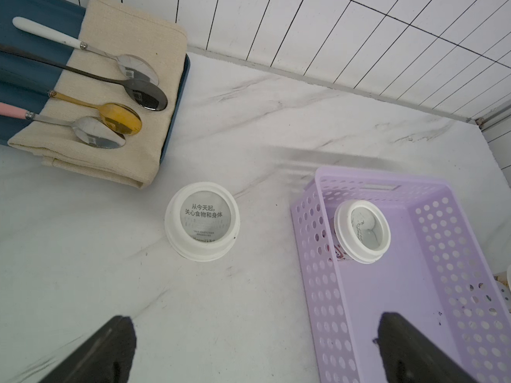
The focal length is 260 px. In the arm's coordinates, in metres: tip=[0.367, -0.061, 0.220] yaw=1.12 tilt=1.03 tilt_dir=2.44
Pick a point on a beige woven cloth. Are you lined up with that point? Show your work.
Beige woven cloth: at (121, 30)
Where the gripper would land if lowered vertically: (170, 329)
Gap right in the image ≈ -0.119 m
Gap up in the image ≈ 0.342 m
Image right, in the arm's axes = (cos(yaw), sin(yaw)) = (cos(1.12), sin(1.12)) = (0.436, 0.900)
Image up, in the arm's axes = (-sin(yaw), cos(yaw)) = (-0.900, 0.436)
Move = gap right × image right + gap up × image up = -0.119 × (0.436, 0.900) + 0.342 × (-0.900, 0.436) = (-0.360, 0.042) m
New position = tip + move = (0.367, -0.061) + (-0.360, 0.042) = (0.007, -0.019) m
Length of the move = √((-0.360)² + 0.042²) = 0.362 m
Lined up (within 0.02 m)? 0.362 ≥ 0.02, so no
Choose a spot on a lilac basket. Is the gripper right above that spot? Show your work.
Lilac basket: at (430, 280)
Where the gripper would land if lowered vertically: (170, 329)
Gap right in the image ≈ 0.390 m
Gap up in the image ≈ 0.063 m
Image right, in the arm's axes = (cos(yaw), sin(yaw)) = (cos(1.12), sin(1.12)) = (0.436, 0.900)
Image up, in the arm's axes = (-sin(yaw), cos(yaw)) = (-0.900, 0.436)
Move = gap right × image right + gap up × image up = 0.390 × (0.436, 0.900) + 0.063 × (-0.900, 0.436) = (0.113, 0.378) m
New position = tip + move = (0.367, -0.061) + (0.113, 0.378) = (0.480, 0.317) m
Length of the move = √(0.113² + 0.378²) = 0.395 m
Lined up (within 0.02 m)? 0.395 ≥ 0.02, so no
